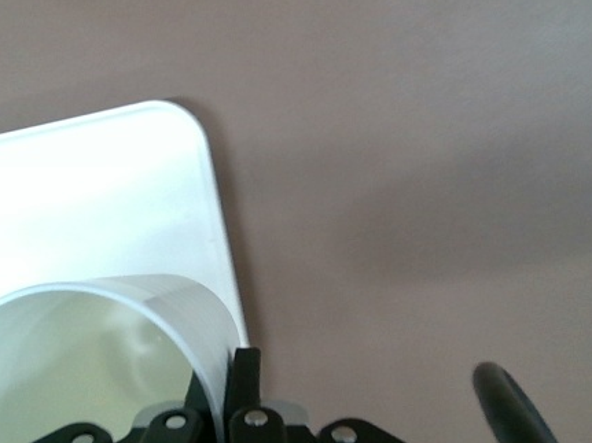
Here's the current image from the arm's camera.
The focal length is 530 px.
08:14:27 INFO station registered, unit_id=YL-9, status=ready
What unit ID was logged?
The logged unit ID is YL-9.
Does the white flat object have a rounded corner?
Yes, its visible corner is rounded.
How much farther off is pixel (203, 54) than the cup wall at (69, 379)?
134 mm
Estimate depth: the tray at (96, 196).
344 mm
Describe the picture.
A white cup is held by black gripper parts beside a white, round-cornered object on a plain brownish-grey surface, with a dark curved piece at the lower right.
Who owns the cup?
The photo doesn't show who owns it, so I can't tell.
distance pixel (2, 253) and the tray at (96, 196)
88 mm
